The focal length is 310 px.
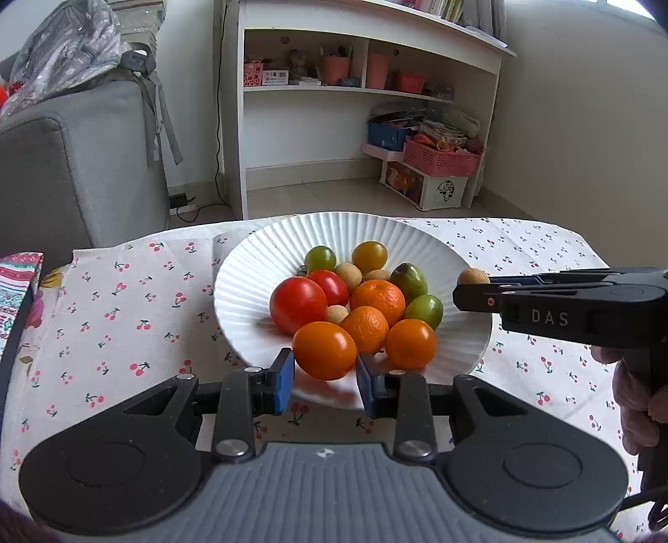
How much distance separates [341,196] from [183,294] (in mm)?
1074

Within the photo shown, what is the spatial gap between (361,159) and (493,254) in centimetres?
115.6

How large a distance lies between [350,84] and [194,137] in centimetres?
60.7

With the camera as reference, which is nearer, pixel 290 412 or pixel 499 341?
pixel 290 412

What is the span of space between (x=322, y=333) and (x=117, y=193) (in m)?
0.43

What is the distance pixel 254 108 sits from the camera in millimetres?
1053

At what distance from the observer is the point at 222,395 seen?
8.4cm

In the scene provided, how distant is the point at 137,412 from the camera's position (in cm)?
7.2

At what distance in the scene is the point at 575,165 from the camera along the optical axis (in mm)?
780

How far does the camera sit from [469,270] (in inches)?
8.04

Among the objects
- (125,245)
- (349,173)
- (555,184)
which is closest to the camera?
(125,245)

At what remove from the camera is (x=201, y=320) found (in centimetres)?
25.0

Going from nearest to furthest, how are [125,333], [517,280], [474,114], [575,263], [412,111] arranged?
[517,280], [125,333], [575,263], [474,114], [412,111]

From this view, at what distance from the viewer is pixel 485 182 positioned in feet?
3.97

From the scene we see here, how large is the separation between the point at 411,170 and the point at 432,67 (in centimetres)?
56.1

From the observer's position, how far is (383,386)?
10.8 centimetres

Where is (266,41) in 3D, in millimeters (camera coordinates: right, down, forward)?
(-212, -893, 863)

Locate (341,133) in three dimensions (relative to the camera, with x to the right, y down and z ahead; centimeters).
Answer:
(7.6, -68.1, 126.6)

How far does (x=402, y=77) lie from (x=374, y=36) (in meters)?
0.41

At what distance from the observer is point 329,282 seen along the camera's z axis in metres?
0.24

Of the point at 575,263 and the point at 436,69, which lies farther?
the point at 436,69

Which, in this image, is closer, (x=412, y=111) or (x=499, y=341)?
(x=499, y=341)

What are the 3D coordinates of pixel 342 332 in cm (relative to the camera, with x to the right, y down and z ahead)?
(0.9, 2.3, 15.5)
